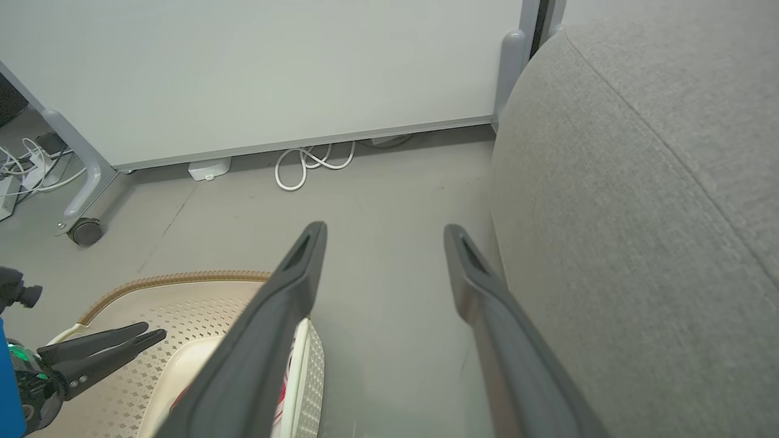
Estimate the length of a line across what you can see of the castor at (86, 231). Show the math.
Real size: about 6.5 cm
Edges: (75, 242), (98, 220)
Size in the image = sqrt((98 - 75)^2 + (242 - 220)^2) = 32 px
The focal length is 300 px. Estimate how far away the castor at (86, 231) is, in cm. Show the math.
Distance from the camera = focal length * real size / size in the image = 300 * 6.5 / 32 = 60.9 cm
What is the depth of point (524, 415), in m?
0.053
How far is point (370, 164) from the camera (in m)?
0.704
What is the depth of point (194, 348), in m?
0.435
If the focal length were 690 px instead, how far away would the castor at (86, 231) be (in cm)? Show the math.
Distance from the camera = focal length * real size / size in the image = 690 * 6.5 / 32 = 140.2 cm
